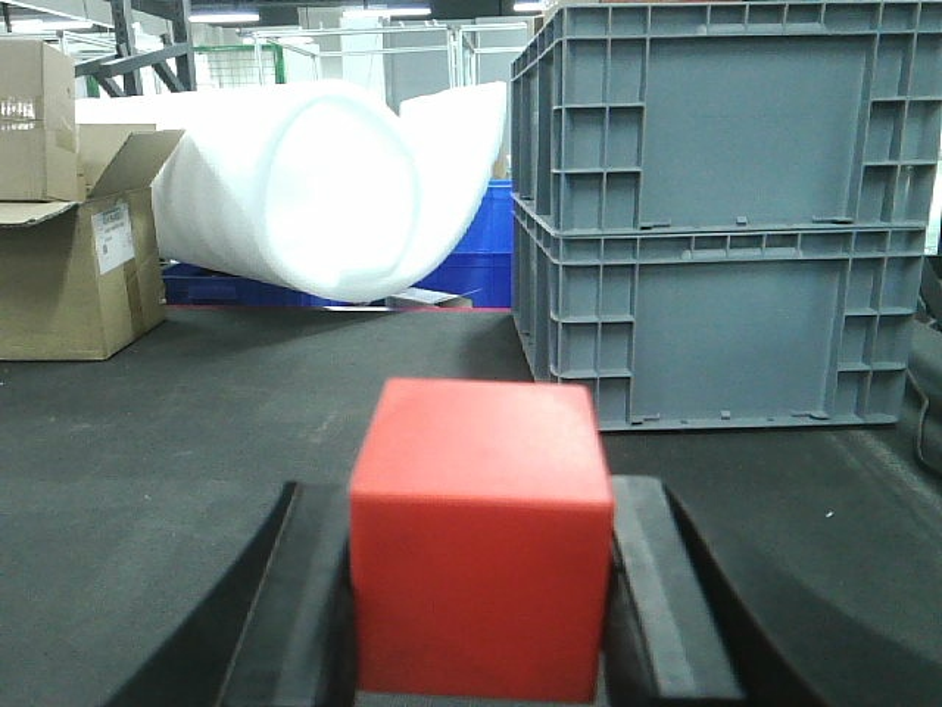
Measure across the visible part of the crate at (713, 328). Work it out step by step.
Real size ≈ 22.3 cm
Endpoints: (707, 426), (719, 233)
Apparent size = √((719 − 707)² + (426 − 233)²) = 193 px
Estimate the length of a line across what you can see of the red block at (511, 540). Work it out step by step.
Real size ≈ 3.2 cm
Endpoints: (351, 532), (610, 545)
Apparent size = √((610 − 351)² + (545 − 532)²) = 259 px
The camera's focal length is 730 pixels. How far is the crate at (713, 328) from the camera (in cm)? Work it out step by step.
Distance = focal length × real size / apparent size = 730 × 22.3 / 193 = 84.3 cm
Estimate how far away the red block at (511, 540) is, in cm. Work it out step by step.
Distance = focal length × real size / apparent size = 730 × 3.2 / 259 = 9.0 cm
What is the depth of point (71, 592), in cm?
58.7
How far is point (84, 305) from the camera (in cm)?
116.0
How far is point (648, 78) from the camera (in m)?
0.759
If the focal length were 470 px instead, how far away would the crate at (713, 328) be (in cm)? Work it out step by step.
Distance = focal length × real size / apparent size = 470 × 22.3 / 193 = 54.3 cm
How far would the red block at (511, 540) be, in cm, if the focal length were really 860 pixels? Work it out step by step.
Distance = focal length × real size / apparent size = 860 × 3.2 / 259 = 10.6 cm
